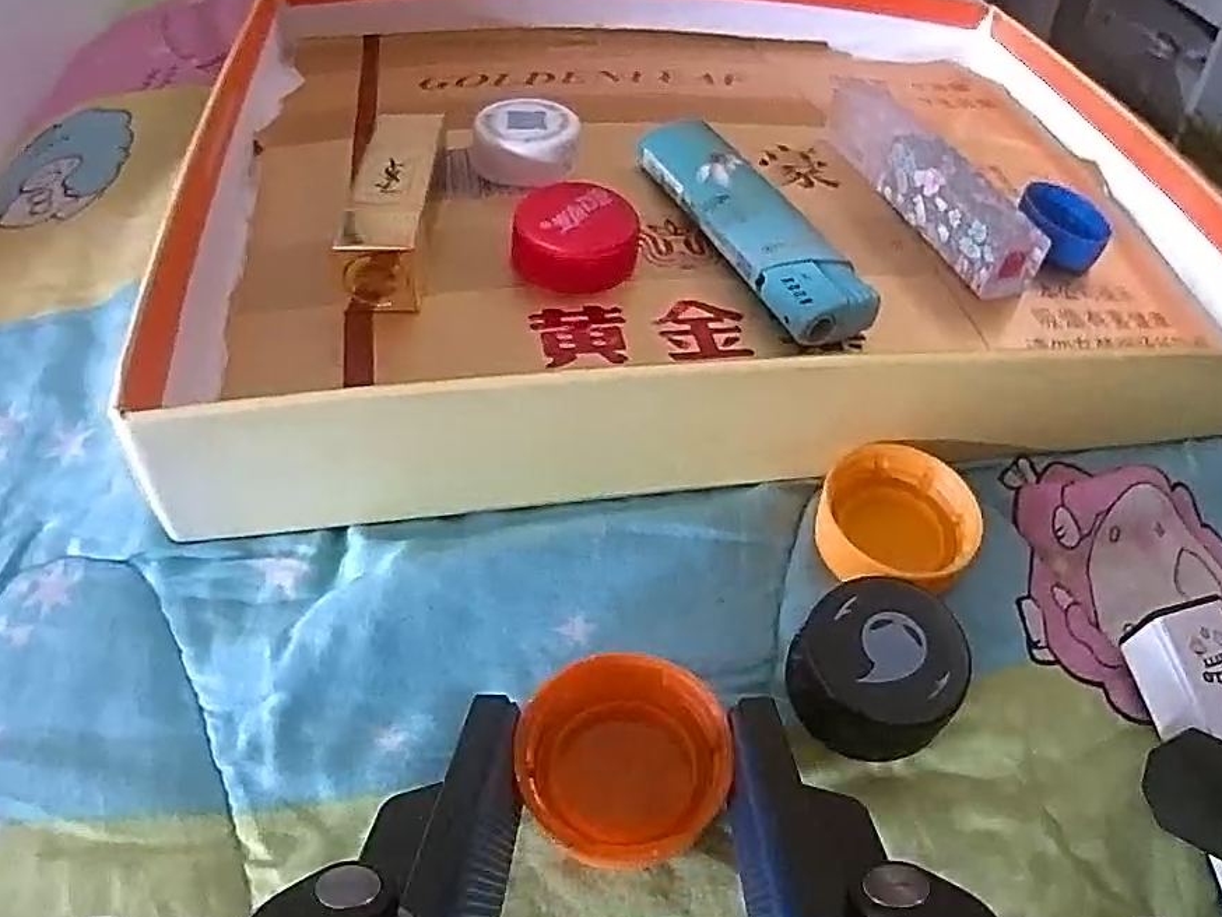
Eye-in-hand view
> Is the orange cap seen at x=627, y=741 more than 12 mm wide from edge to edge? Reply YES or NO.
YES
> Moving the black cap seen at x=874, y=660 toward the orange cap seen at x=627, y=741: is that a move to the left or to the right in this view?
left
